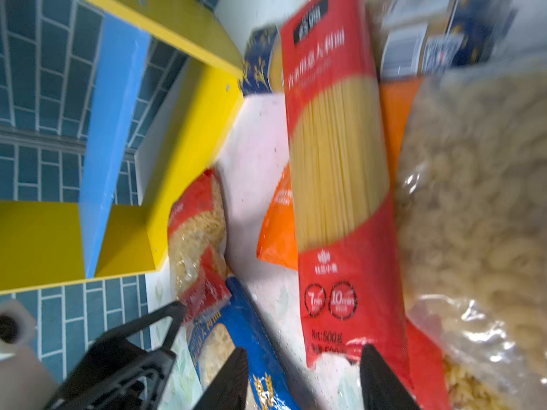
- lateral gap from the jaws to the orange bag near x=276, y=247 (millimeters; positive means right): -22
- the orecchiette bag near x=514, y=190 ahead of fingertips along the gripper's axis (millimeters): 54
- left-right and up-down from the gripper's centerline to the orecchiette bag near x=514, y=190 (millimeters; count right and down as positive): 112, -45
- the red spaghetti pack near x=349, y=272 left/right of gripper: right
- forward distance from the jaw tips along the gripper's pointing direction to the red spaghetti pack near x=349, y=272 (millimeters): 58
- forward end effector travel left to the orange bag near x=276, y=247 (millimeters): 157
